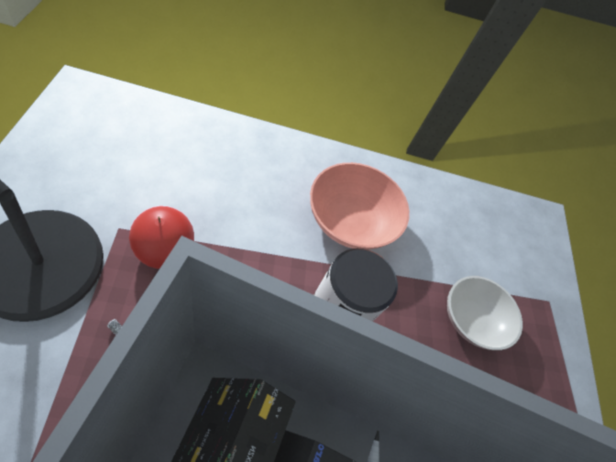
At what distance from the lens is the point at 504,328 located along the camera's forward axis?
555 mm

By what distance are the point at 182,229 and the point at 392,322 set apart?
0.288 metres

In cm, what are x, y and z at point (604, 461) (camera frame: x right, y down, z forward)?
(20.9, 16.3, 30.7)

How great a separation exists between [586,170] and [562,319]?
197.7 centimetres

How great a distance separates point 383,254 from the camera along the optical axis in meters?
0.592

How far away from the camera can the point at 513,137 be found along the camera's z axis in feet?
7.321

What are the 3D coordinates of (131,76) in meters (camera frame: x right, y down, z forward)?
(-0.836, -0.731, 1.903)

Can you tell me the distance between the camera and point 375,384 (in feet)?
1.173

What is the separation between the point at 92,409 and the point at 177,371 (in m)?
0.217

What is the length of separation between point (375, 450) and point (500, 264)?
395 mm

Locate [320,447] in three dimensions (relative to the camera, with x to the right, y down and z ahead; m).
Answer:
(0.009, 0.165, 0.316)

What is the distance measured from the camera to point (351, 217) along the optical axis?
60.8cm

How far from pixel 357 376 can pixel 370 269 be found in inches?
4.80

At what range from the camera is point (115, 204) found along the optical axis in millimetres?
542

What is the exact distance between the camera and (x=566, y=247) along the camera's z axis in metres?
0.670

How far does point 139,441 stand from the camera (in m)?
0.400

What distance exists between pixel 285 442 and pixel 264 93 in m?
1.887

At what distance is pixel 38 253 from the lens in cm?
42.9
